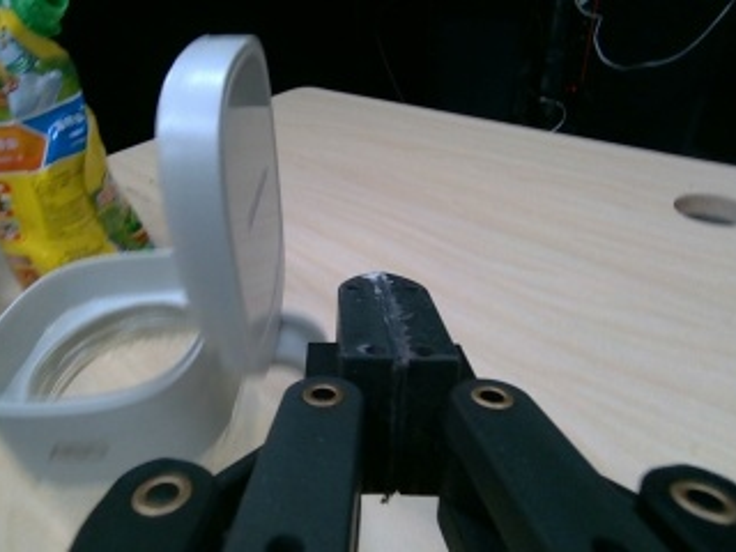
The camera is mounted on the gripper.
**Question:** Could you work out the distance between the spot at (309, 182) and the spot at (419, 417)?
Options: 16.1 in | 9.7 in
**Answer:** 16.1 in

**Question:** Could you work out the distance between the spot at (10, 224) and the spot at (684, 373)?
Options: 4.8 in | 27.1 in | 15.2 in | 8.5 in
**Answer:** 15.2 in

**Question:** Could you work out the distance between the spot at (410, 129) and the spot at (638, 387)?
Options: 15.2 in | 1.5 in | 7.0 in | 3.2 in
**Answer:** 15.2 in

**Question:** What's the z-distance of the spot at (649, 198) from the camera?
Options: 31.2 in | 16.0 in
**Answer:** 16.0 in

